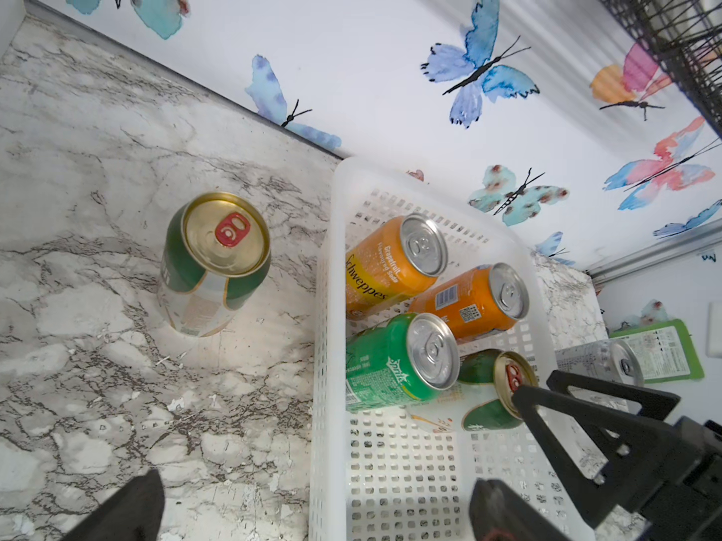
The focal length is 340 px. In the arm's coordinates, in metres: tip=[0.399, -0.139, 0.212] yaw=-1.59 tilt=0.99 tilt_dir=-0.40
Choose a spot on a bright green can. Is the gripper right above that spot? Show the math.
Bright green can: pixel (402, 361)
Where the gripper would land: (190, 475)
Offset right in the picture ≈ 0.110 m
Offset up in the picture ≈ 0.067 m
Picture right, in the arm's axes = (cos(yaw), sin(yaw)) = (cos(-1.59), sin(-1.59)) = (-0.019, -1.000)
Picture up, in the arm's axes = (-sin(yaw), cos(yaw)) = (1.000, -0.019)
Move = offset right × picture right + offset up × picture up = 0.110 × (-0.019, -1.000) + 0.067 × (1.000, -0.019) = (0.065, -0.111) m
New position = tip + move = (0.399, -0.139) + (0.065, -0.111) = (0.464, -0.250) m
Distance to move = √(0.065² + (-0.111)²) = 0.129 m
Lined up (within 0.02 m)? 0.129 ≥ 0.02, so no
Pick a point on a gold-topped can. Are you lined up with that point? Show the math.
Gold-topped can: pixel (216, 255)
Where the gripper would land: (190, 475)
Offset right in the picture ≈ -0.021 m (as if seen from straight overhead; perspective puts the point's pixel right of the landing spot)
Offset up in the picture ≈ 0.111 m
Picture right, in the arm's axes = (cos(yaw), sin(yaw)) = (cos(-1.59), sin(-1.59)) = (-0.019, -1.000)
Picture up, in the arm's axes = (-sin(yaw), cos(yaw)) = (1.000, -0.019)
Move = offset right × picture right + offset up × picture up = -0.021 × (-0.019, -1.000) + 0.111 × (1.000, -0.019) = (0.111, 0.019) m
New position = tip + move = (0.399, -0.139) + (0.111, 0.019) = (0.510, -0.120) m
Distance to move = √(0.111² + 0.019²) = 0.113 m
Lined up (within 0.02 m)? 0.113 ≥ 0.02, so no
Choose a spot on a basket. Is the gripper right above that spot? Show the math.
Basket: pixel (395, 475)
Where the gripper would land: (190, 475)
Offset right in the picture ≈ 0.194 m
Offset up in the picture ≈ -0.003 m
Picture right, in the arm's axes = (cos(yaw), sin(yaw)) = (cos(-1.59), sin(-1.59)) = (-0.019, -1.000)
Picture up, in the arm's axes = (-sin(yaw), cos(yaw)) = (1.000, -0.019)
Move = offset right × picture right + offset up × picture up = 0.194 × (-0.019, -1.000) + (-0.003) × (1.000, -0.019) = (-0.007, -0.194) m
New position = tip + move = (0.399, -0.139) + (-0.007, -0.194) = (0.392, -0.333) m
Distance to move = √((-0.007)² + (-0.194)²) = 0.194 m
Lined up (within 0.02 m)? 0.194 ≥ 0.02, so no
